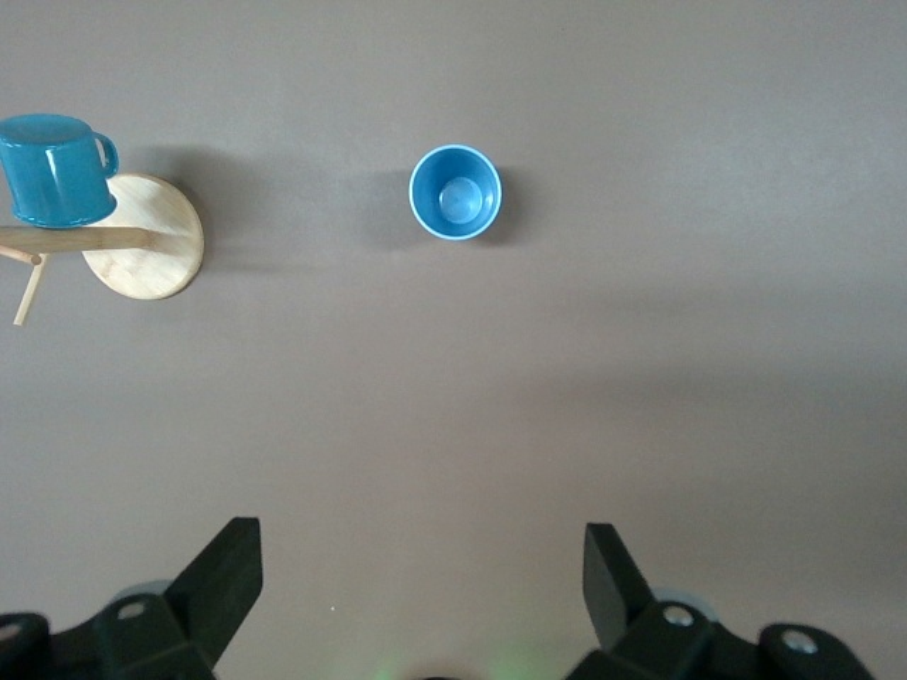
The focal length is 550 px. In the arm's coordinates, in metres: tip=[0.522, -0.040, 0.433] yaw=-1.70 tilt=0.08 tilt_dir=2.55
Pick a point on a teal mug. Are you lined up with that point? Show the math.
Teal mug: pixel (55, 170)
Going straight down, the gripper lands at: (462, 339)
Gap right in the picture ~ -0.311 m
Gap up in the picture ~ 0.163 m
Picture right, in the arm's axes = (cos(yaw), sin(yaw)) = (cos(-1.70), sin(-1.70)) = (-0.129, -0.992)
Picture up, in the arm's axes = (-sin(yaw), cos(yaw)) = (0.992, -0.129)
Move = gap right * picture right + gap up * picture up = -0.311 * (-0.129, -0.992) + 0.163 * (0.992, -0.129) = (0.202, 0.287) m
Goal = tip + move = (0.522, -0.040) + (0.202, 0.287) = (0.724, 0.247) m
Length of the move = sqrt(0.202**2 + 0.287**2) = 0.351 m
Lined up (within 0.02 m)? 0.351 >= 0.02, so no
